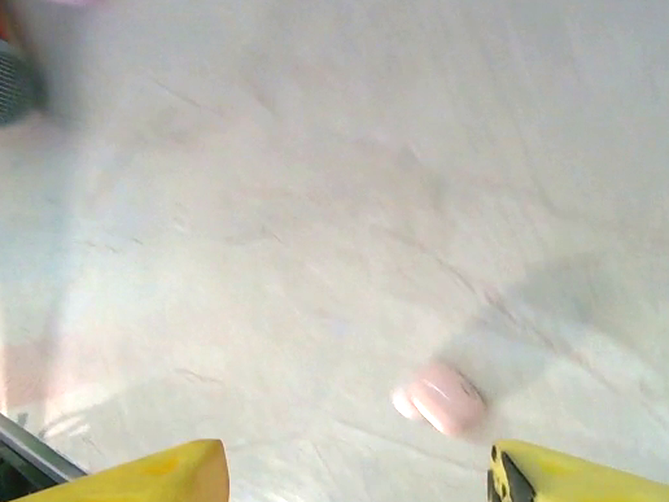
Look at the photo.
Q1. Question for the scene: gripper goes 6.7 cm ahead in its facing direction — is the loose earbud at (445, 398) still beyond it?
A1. Nope.

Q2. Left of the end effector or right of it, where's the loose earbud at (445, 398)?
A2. right

